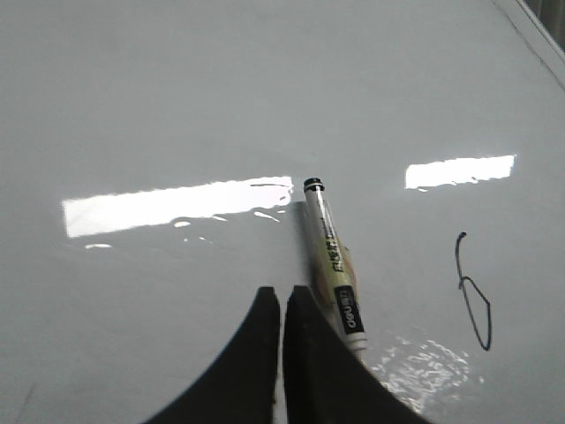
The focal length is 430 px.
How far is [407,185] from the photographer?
35.7 cm

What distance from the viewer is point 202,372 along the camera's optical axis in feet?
0.792

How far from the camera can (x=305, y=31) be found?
412 millimetres

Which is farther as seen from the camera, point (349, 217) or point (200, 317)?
point (349, 217)

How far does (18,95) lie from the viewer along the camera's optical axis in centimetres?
27.9

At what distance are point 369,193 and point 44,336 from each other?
232 mm

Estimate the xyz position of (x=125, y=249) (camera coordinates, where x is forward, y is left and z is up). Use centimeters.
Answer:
(25.8, 9.3, -3.3)

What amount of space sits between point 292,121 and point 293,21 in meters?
0.122

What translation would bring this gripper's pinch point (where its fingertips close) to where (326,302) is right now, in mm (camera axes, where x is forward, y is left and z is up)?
(162, -28, -36)

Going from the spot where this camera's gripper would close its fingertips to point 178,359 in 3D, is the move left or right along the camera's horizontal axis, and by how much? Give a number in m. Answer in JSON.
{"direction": "left", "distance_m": 0.057}

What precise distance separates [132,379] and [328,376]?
188 mm

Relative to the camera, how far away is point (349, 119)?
374 millimetres

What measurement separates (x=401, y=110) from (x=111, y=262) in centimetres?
28.2

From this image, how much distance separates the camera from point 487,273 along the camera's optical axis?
1.109 feet

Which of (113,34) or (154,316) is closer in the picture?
(154,316)

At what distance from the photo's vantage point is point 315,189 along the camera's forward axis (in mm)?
301

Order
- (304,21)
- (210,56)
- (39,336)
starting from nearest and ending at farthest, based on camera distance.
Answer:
(39,336), (210,56), (304,21)

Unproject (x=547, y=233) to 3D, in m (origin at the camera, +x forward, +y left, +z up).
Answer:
(0.389, -0.234, -0.035)

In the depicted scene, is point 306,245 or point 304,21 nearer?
point 306,245

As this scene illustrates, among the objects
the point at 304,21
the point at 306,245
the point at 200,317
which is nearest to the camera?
the point at 200,317

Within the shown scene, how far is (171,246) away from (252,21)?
8.97 inches

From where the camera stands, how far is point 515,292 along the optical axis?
33.8cm

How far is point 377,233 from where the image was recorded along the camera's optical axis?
0.318 meters

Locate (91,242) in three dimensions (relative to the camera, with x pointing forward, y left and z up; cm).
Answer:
(25.3, 11.1, -2.8)

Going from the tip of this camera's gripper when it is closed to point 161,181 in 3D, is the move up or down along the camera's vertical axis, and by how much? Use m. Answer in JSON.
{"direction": "up", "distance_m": 0.041}

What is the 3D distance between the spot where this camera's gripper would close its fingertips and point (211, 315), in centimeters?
15.2

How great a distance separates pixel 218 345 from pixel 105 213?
0.340 feet
